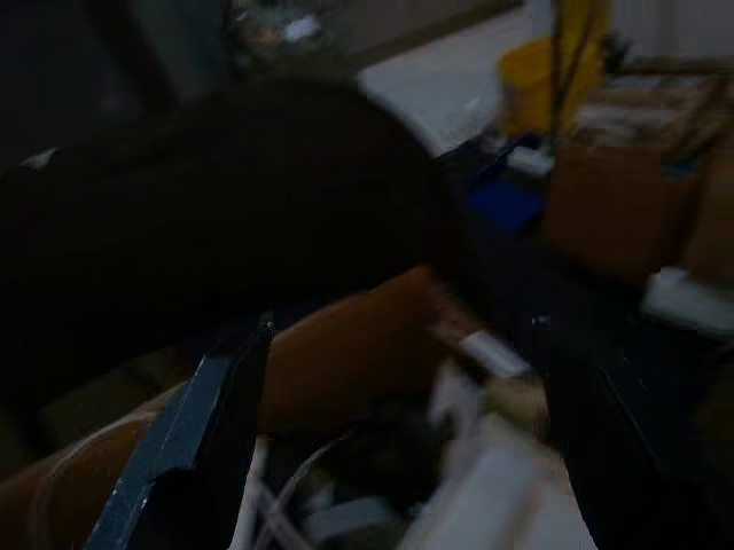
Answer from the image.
Query: What's the camera's distance to the black chair at (229,195)?
(a) 1414 millimetres
(b) 350 millimetres
(c) 2841 millimetres
(d) 704 millimetres
Result: b
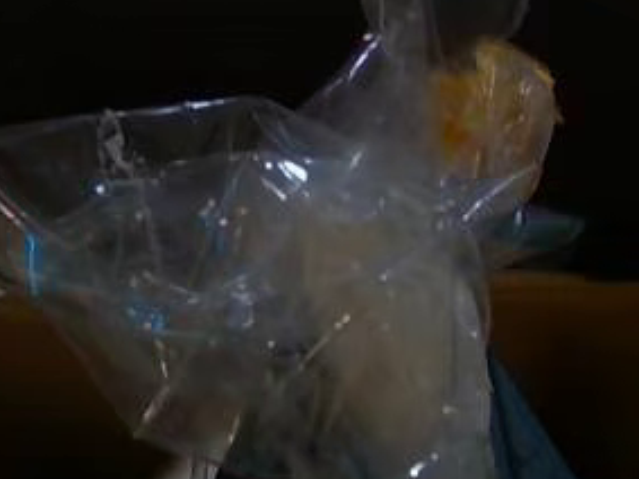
Query: What's the camera's distance to the point at (482,132)?
(a) 100 millimetres
(b) 184 millimetres
(c) 55 millimetres
Result: a
